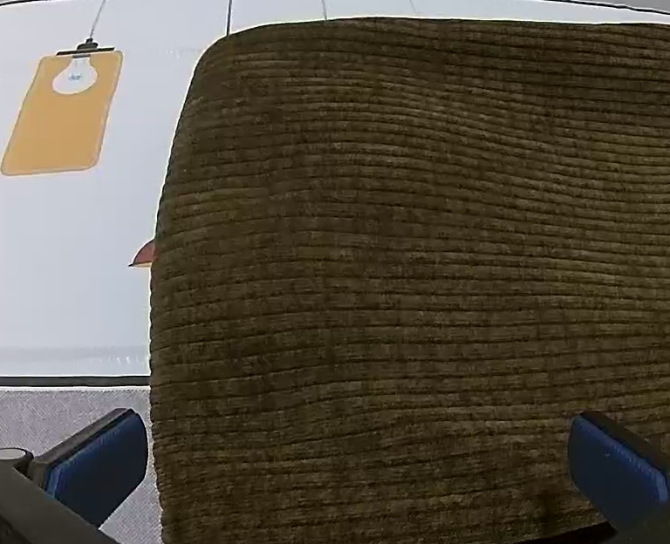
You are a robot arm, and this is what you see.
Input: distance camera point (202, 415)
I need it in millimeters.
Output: 206 mm
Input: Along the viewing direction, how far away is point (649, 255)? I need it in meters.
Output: 0.257 m
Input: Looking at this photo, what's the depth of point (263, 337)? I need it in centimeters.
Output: 21.4 cm
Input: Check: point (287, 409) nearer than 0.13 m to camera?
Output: no
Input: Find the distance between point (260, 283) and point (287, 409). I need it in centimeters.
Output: 4.5 cm
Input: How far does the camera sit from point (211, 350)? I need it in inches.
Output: 8.4 in
